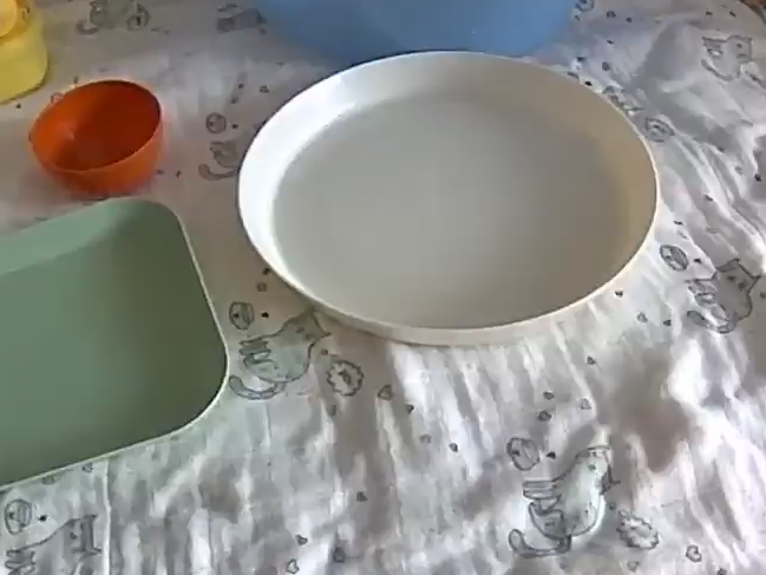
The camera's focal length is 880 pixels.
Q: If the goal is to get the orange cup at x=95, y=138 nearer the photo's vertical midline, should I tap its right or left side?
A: left
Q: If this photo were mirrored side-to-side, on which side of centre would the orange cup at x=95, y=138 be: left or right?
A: right
